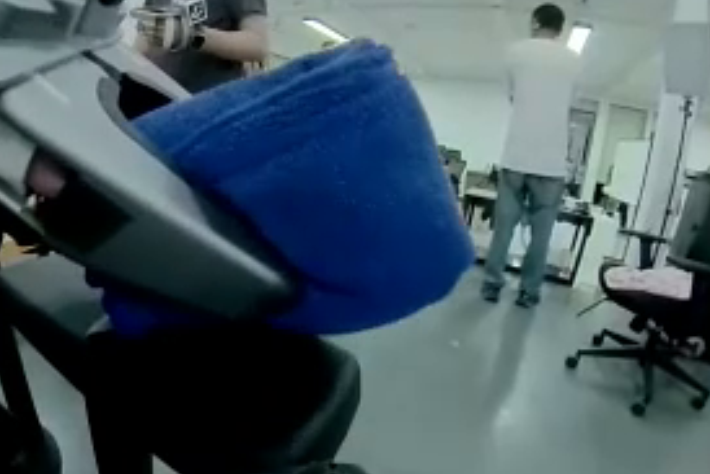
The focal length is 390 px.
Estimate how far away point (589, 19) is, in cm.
305.6
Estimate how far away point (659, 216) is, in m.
2.073
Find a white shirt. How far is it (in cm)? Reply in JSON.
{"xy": [545, 73], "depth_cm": 186.0}
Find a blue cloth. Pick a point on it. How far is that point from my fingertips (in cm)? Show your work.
Where the fingertips would meet: at (312, 454), depth ≈ 10.7 cm
Blue cloth: at (320, 146), depth ≈ 11.9 cm
Forward = object depth - fingertip depth = 11.9 - 10.7 = 1.2 cm
Right of the fingertips ≈ 0.2 cm
Down from the fingertips ≈ -9.2 cm
Total distance = sqrt(forward^2 + right^2 + down^2) = sqrt(1.2^2 + 0.2^2 + (-9.2)^2) = 9.3 cm
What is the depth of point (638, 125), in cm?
586.8
